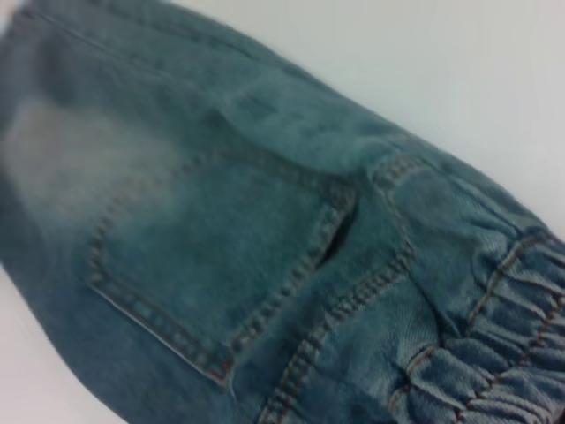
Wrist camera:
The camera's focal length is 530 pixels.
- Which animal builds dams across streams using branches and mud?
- The beaver
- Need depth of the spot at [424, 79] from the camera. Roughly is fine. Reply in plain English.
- I'd say 316 mm.
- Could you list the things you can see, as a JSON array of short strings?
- ["blue denim garment with a pocket and gathered waistband", "plain whitish surface"]
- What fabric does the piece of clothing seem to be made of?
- Blue denim
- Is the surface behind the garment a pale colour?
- Yes, it's whitish.
